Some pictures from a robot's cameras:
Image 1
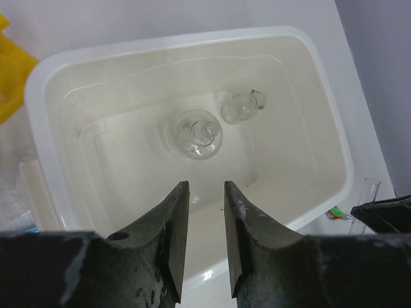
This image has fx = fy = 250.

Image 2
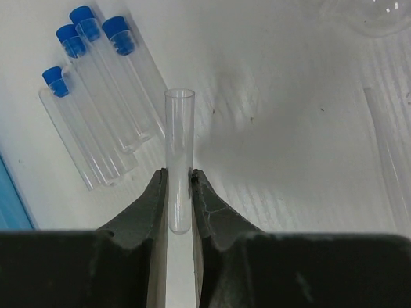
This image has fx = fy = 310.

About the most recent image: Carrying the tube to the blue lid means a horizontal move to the left in the frame.
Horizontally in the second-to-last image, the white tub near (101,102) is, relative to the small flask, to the left.
